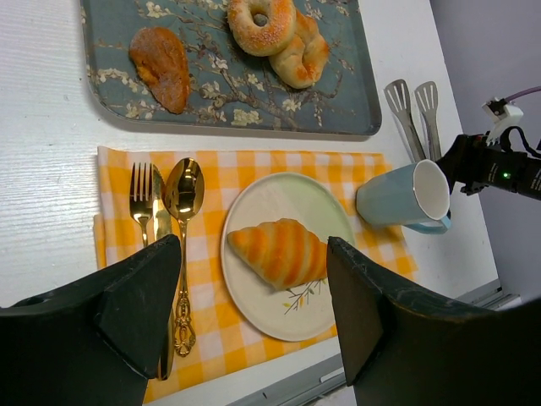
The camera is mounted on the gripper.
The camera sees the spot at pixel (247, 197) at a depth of 40.6 centimetres.
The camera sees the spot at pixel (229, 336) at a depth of 36.6 centimetres.
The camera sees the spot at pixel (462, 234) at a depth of 67.2 centimetres.
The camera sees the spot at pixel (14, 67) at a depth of 30.9 centimetres.
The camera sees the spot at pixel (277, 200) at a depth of 43.0 centimetres.
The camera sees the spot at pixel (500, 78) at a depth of 73.1 centimetres.
